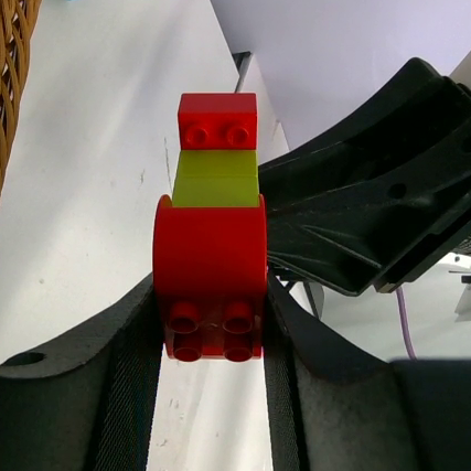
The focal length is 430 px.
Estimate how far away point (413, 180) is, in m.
0.17
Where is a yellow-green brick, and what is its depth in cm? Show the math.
Pixel: (213, 179)
Endpoints: (175, 178), (257, 178)
Span in pixels = 257 - 175 = 82 px
Real span ≈ 2.8 cm
Distance = focal length * real span / span in pixels = 430 * 2.8 / 82 = 14.7 cm
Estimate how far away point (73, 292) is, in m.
0.30
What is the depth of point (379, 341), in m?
1.68
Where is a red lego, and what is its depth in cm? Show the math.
Pixel: (215, 121)
Endpoints: (179, 121), (256, 121)
Span in pixels = 256 - 179 = 77 px
Real span ≈ 2.7 cm
Distance = focal length * real span / span in pixels = 430 * 2.7 / 77 = 15.1 cm
